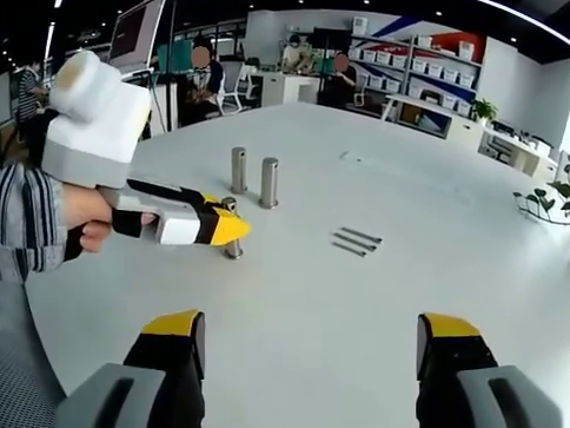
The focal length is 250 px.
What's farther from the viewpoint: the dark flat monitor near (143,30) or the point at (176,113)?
The point at (176,113)
